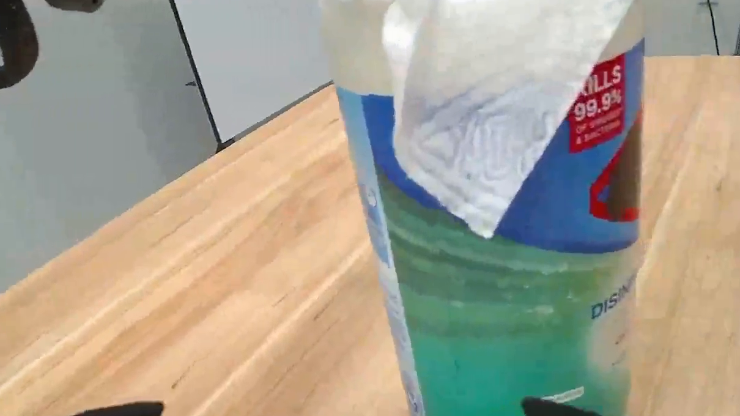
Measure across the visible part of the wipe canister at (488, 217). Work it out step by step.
Actual span ≈ 9.5 cm
Opposite edges: (365, 215), (638, 221)
Span in the image = √((638 − 365)² + (221 − 215)²) = 273 px
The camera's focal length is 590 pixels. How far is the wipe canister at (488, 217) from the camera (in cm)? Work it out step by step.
Depth = focal length × actual span ÷ span in the image = 590 × 9.5 ÷ 273 = 20.5 cm
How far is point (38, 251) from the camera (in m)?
1.768
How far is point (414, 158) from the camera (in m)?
0.151
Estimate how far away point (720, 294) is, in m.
0.332
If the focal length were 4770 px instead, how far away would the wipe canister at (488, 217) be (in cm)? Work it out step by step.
Depth = focal length × actual span ÷ span in the image = 4770 × 9.5 ÷ 273 = 166.0 cm
